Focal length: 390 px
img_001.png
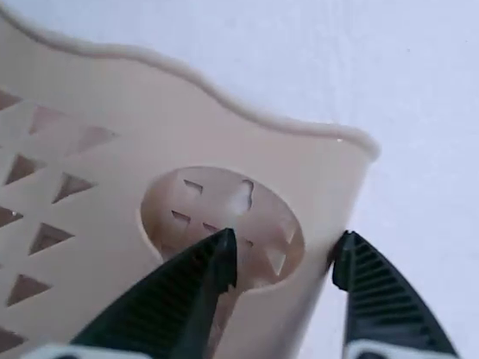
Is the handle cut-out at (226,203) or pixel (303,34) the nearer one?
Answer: The handle cut-out at (226,203).
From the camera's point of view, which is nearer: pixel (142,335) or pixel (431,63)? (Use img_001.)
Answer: Pixel (142,335).
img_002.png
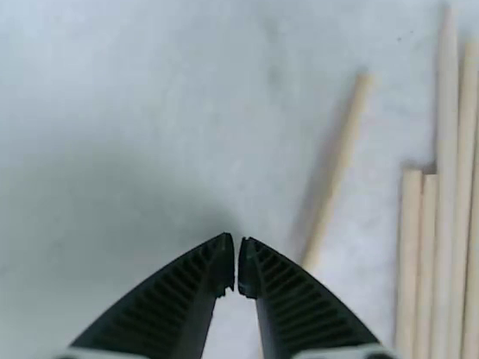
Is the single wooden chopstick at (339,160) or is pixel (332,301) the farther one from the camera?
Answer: The single wooden chopstick at (339,160).
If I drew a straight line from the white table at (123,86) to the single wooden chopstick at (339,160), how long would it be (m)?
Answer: 0.080 m.
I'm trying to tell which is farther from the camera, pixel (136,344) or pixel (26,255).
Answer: Pixel (26,255).
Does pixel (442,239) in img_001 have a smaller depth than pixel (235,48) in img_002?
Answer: No.
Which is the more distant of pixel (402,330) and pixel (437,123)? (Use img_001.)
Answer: Pixel (437,123).
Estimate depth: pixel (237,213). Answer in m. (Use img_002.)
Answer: 0.142 m.
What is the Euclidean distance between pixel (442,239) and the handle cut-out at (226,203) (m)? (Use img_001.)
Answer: 0.111 m.
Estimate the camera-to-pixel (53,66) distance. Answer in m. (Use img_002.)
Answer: 0.129 m.
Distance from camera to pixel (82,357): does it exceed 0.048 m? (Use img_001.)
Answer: Yes.
